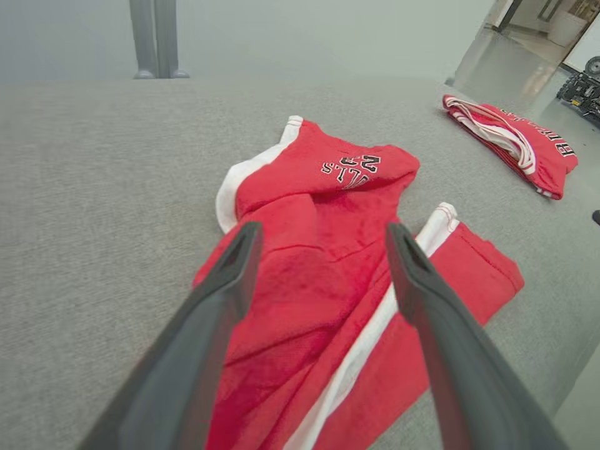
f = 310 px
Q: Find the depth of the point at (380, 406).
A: about 6.5 inches
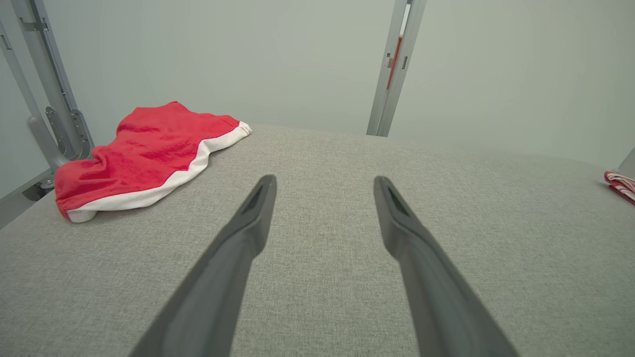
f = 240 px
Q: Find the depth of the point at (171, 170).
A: about 11.5 inches
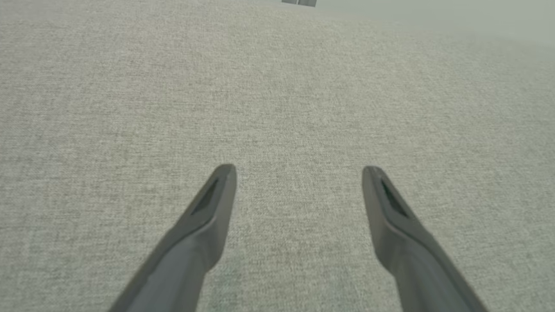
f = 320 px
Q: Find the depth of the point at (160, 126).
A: about 7.0 inches
